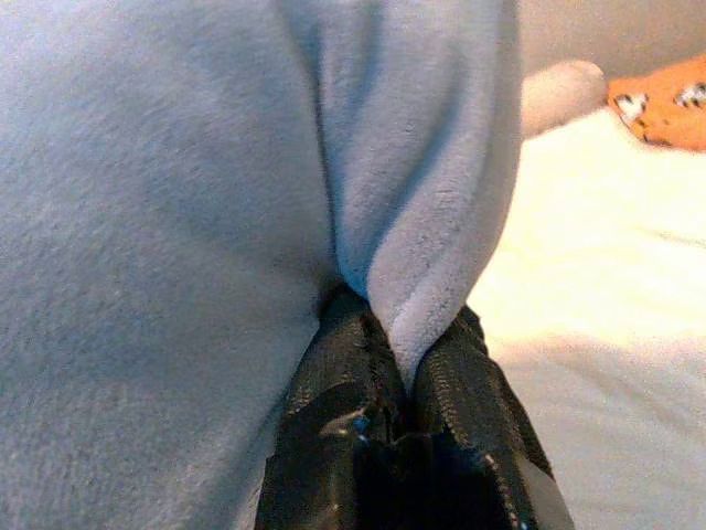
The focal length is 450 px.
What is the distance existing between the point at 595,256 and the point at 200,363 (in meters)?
0.47

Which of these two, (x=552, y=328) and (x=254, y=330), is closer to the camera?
(x=254, y=330)

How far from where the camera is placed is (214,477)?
6.5 cm

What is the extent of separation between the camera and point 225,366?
71 millimetres

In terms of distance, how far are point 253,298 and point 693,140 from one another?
2.216ft

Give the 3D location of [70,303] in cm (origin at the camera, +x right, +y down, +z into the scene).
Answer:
(-3.6, 0.5, 5.7)

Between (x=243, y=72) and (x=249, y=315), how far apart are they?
39mm

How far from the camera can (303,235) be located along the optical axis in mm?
82

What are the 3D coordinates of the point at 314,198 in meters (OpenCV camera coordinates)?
(-0.007, -0.011, 0.080)

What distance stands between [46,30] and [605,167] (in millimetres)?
700

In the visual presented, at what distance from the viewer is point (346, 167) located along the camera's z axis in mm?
78

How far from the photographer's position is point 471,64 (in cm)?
7.3

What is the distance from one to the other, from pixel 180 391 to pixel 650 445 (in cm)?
30.1

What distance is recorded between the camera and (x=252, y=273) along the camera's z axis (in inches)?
2.98

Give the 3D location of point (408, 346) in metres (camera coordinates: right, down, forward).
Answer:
(0.009, 0.014, 0.072)

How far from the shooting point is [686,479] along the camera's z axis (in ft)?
0.81

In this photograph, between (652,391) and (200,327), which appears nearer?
(200,327)

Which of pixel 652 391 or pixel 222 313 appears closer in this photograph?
pixel 222 313

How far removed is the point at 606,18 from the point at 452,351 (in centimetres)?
107.3

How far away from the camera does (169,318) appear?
0.06 meters

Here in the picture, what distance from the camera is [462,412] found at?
0.06 meters
